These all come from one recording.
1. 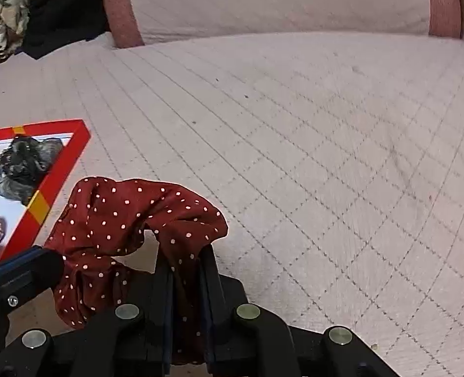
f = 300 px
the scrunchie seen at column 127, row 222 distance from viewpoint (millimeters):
118
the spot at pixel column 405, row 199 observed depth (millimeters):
244
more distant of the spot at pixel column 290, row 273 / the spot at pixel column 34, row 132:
spot at pixel column 34, row 132
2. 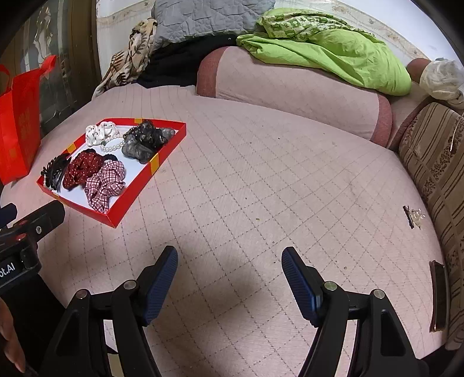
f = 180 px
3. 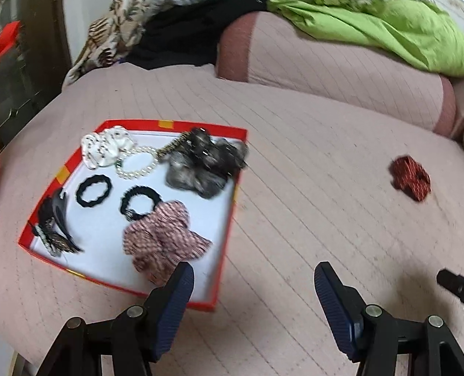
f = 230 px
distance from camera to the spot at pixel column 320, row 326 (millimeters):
172
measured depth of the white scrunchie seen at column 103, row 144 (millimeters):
290
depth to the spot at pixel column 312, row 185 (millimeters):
305
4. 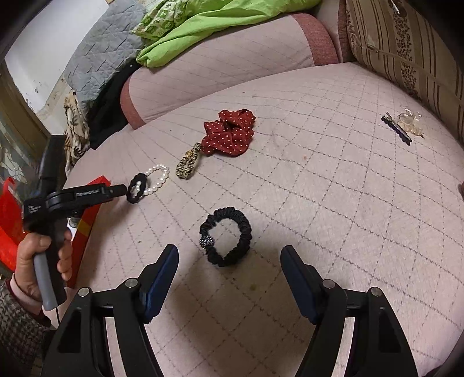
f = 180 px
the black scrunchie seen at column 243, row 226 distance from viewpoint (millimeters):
163
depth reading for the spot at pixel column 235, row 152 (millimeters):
230
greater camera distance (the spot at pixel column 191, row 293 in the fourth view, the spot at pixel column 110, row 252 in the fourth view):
spot at pixel column 110, row 252 in the fourth view
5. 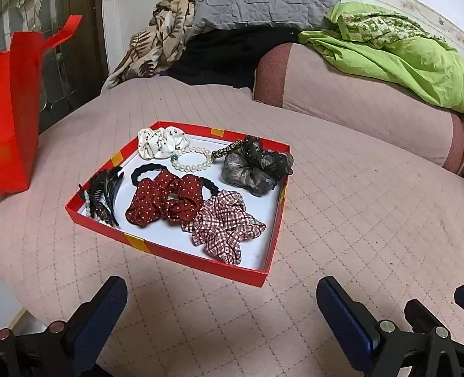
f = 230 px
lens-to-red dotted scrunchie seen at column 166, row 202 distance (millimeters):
234
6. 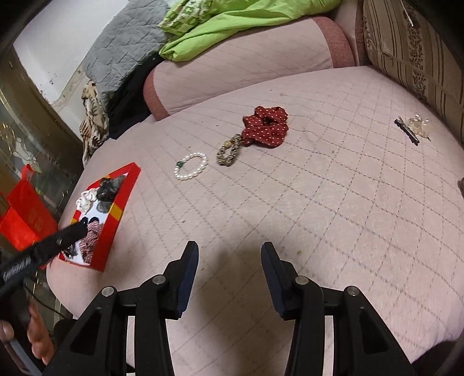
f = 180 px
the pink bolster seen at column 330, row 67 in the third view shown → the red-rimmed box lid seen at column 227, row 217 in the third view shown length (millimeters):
514
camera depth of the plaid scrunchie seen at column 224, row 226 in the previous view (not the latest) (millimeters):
234
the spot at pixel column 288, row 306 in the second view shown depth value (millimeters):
160
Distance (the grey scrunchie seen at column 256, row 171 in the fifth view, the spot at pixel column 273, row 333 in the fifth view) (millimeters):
198
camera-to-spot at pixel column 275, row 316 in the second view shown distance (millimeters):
153
